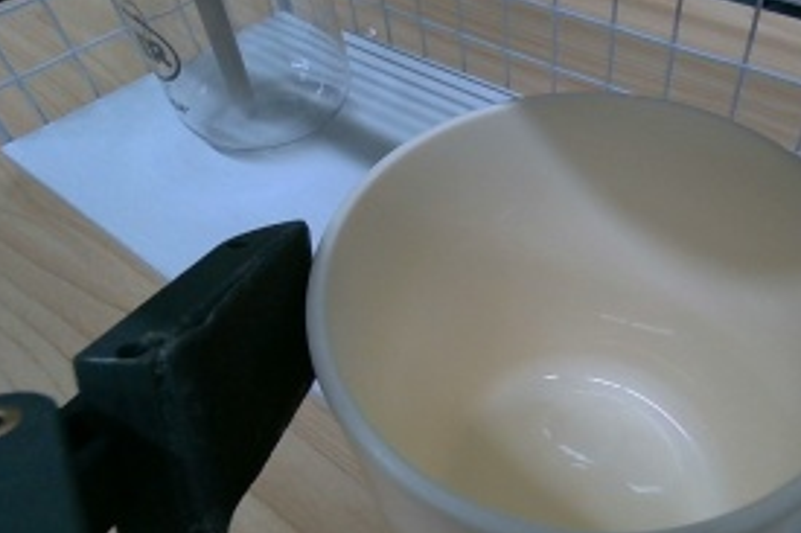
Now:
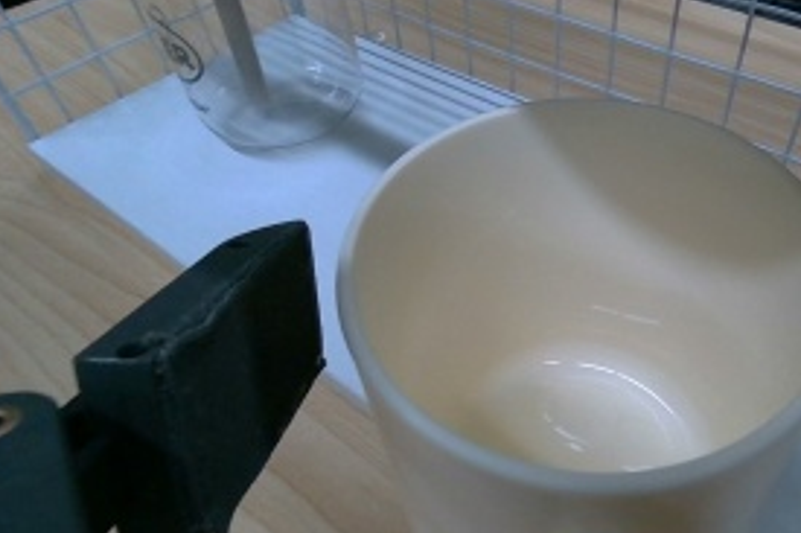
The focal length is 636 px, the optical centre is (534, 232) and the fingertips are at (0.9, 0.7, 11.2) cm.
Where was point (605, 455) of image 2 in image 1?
[610, 474]
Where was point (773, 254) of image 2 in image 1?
[800, 265]
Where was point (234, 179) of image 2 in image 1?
[216, 182]
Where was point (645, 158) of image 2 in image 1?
[654, 159]
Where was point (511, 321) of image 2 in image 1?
[509, 336]
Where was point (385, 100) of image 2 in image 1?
[375, 98]
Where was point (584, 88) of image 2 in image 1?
[582, 84]
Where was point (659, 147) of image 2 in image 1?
[671, 146]
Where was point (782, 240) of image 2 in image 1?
out of view
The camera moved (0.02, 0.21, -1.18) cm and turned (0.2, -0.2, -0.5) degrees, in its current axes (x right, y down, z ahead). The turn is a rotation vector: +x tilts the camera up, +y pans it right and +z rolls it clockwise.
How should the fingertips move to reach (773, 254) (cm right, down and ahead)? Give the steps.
Match in image 1: (800, 265)
Lens distortion: small
Without the rotation = (800, 265) rotated by (-0.2, 0.2, 0.5) degrees = (802, 270)
Parallax in x = 802 - 773 = 29 px
Pixels from centre = 802 - 534 = 268 px
Depth = (focal length * move right - pixels from centre * move ahead) / parallax = (636 * 0.02 - 268 * (-1.18)) / 29 = (12.72 - (-316.24)) / 29 = 328.96 / 29 = 11.3 cm
Right of the camera = (x - centre x) * depth / focal length = (773 - 534) * 11.3 / 636 = 4.2 cm
Down from the camera = (y - centre y) * depth / focal length = (254 - 232) * 11.3 / 636 = 0.4 cm
From the fingertips = (right, down, depth) - fingertips = (4.2, 0.4, 11.3) - (0.9, 0.7, 11.2) = (3.3, -0.3, 0.1) cm
Would the fingertips close on that exact spot? maybe
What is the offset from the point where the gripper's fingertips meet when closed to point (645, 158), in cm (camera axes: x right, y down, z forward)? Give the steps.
Match in image 1: (654, 159)
Lens distortion: small
Without the rotation = (654, 159) rotated by (-0.2, 0.2, 0.5) degrees = (657, 162)
Parallax in x = 657 - 645 = 12 px
Pixels from centre = 657 - 534 = 123 px
Depth = (focal length * move right - pixels from centre * move ahead) / parallax = (636 * 0.02 - 123 * (-1.18)) / 12 = (12.72 - (-145.14)) / 12 = 157.86 / 12 = 13.2 cm
Right of the camera = (x - centre x) * depth / focal length = (645 - 534) * 13.2 / 636 = 2.3 cm
Down from the camera = (y - centre y) * depth / focal length = (158 - 232) * 13.2 / 636 = -1.5 cm
From the fingertips = (right, down, depth) - fingertips = (2.3, -1.5, 13.2) - (0.9, 0.7, 11.2) = (1.4, -2.2, 2.0) cm
Would the fingertips close on that exact spot? no
